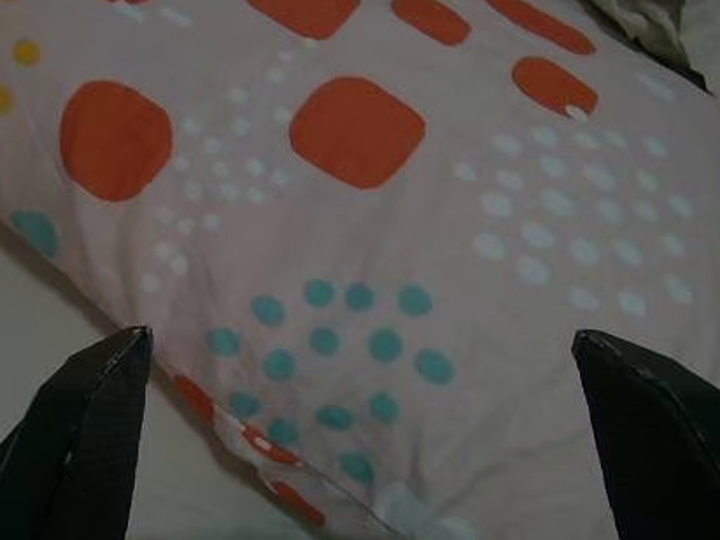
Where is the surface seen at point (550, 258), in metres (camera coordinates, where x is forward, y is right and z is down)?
(0.336, 0.086, -0.005)

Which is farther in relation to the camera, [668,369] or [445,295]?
[445,295]

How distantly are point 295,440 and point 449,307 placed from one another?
0.294ft

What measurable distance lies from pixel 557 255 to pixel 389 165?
89 mm

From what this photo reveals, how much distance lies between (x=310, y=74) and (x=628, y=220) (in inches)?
6.77

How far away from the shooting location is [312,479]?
322mm

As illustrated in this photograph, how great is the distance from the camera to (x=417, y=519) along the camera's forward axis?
12.10 inches

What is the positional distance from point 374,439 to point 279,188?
4.88 inches

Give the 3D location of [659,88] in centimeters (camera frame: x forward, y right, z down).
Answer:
(44.2, 17.8, -10.8)

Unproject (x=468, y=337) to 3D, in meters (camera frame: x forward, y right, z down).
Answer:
(0.314, 0.046, 0.029)

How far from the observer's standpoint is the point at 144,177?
0.334 meters

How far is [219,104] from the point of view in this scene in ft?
1.146

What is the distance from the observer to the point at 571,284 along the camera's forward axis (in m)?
0.332

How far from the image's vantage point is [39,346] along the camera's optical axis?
0.374 m

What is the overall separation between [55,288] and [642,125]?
1.111ft

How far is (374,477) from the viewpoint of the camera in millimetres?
312

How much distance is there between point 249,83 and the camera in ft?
1.166

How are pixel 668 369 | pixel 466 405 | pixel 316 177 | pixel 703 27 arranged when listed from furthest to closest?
pixel 703 27 → pixel 316 177 → pixel 466 405 → pixel 668 369

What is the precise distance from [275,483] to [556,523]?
0.123 metres

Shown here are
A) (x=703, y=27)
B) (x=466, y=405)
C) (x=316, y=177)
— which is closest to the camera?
(x=466, y=405)

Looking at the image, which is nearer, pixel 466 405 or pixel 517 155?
pixel 466 405

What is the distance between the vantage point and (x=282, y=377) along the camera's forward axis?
1.030ft
